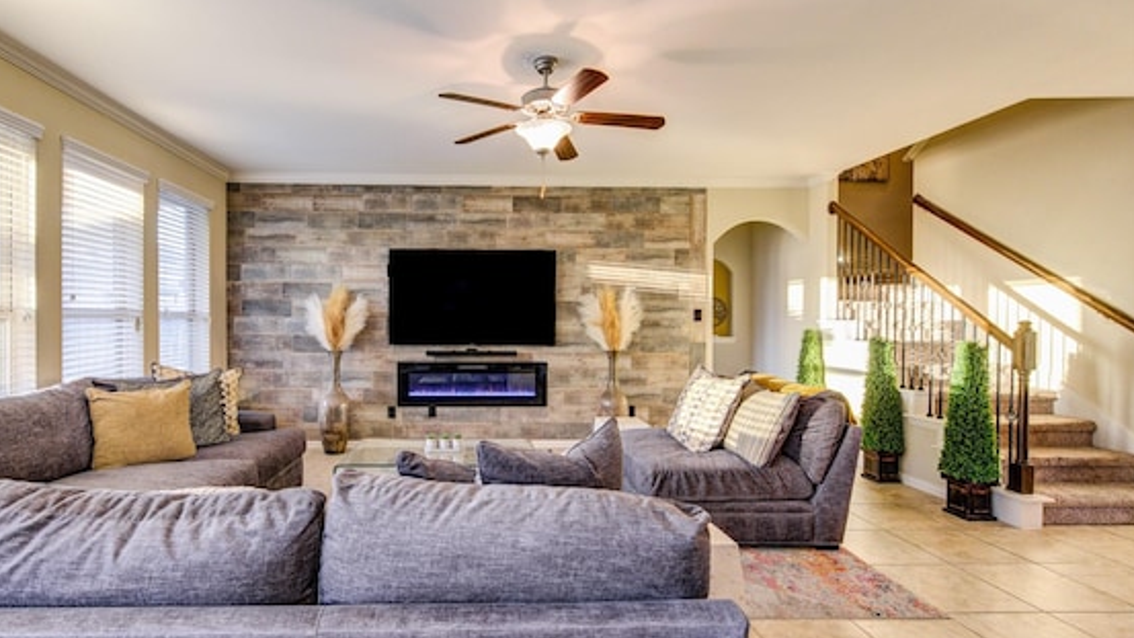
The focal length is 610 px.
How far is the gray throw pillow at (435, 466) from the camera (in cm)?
163.7
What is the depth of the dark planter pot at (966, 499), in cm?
388.3
